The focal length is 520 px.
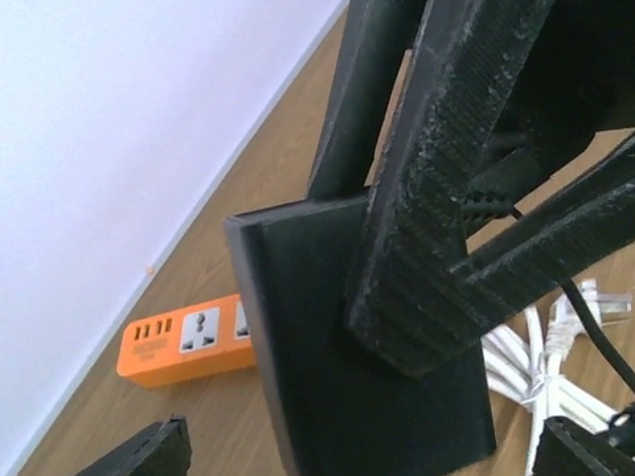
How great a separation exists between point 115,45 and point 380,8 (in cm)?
42.6

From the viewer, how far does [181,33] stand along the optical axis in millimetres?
509

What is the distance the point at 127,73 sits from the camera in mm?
475

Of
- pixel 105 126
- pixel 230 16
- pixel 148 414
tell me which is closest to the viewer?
pixel 148 414

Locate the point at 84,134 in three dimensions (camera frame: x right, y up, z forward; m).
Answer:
(-0.196, 0.087, 0.457)

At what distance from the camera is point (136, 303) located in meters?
0.505

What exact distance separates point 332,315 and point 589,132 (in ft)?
0.245

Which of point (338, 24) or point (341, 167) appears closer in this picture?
point (341, 167)

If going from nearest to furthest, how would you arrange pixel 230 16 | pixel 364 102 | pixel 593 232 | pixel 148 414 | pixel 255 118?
1. pixel 593 232
2. pixel 364 102
3. pixel 148 414
4. pixel 230 16
5. pixel 255 118

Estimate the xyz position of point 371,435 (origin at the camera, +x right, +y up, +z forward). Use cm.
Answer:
(0.8, -3.0, 7.6)

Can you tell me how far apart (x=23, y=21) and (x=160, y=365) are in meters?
0.275

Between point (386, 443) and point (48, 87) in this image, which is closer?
point (386, 443)

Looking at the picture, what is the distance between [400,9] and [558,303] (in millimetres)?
256

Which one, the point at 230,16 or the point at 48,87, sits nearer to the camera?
the point at 48,87

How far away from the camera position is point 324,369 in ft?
0.243

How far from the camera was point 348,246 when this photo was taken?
7.4cm

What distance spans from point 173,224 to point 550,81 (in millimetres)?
482

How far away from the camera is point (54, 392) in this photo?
482 millimetres

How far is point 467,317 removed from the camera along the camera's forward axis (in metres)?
0.072

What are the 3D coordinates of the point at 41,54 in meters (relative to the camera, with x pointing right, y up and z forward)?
(-0.211, 0.140, 0.419)

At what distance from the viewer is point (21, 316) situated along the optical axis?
44.9 cm

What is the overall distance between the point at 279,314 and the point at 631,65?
67 millimetres

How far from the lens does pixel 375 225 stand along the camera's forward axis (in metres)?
0.070
